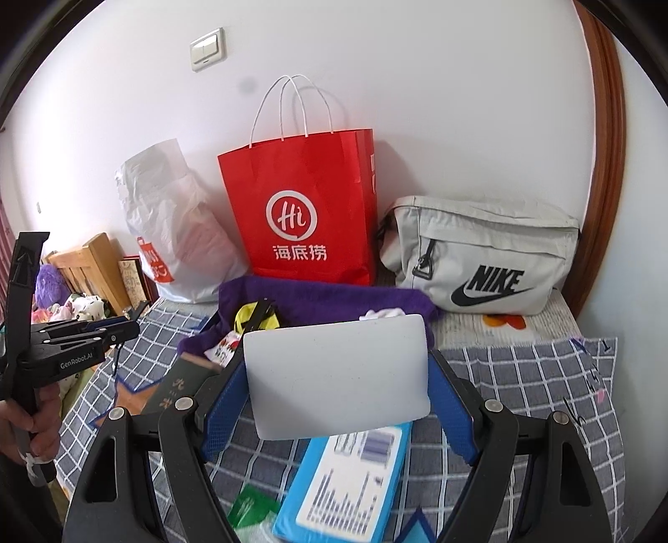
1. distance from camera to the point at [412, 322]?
107 mm or so.
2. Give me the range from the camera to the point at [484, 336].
That's 350 mm.
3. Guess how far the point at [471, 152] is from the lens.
Looks like 370 mm.
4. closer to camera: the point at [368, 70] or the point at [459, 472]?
Going with the point at [459, 472].
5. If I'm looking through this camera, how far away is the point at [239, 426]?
272 mm.
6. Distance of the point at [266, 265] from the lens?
About 463 mm from the camera.
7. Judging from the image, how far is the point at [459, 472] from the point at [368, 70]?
Looks like 580 mm.
